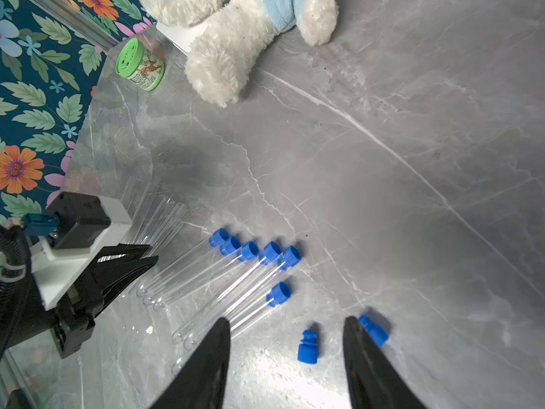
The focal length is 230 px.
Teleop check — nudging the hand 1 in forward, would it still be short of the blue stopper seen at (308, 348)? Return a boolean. true
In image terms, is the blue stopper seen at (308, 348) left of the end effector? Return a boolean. false
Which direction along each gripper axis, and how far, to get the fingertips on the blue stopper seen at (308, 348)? 0.8 in to the right, 3.5 in down, 1.9 in forward
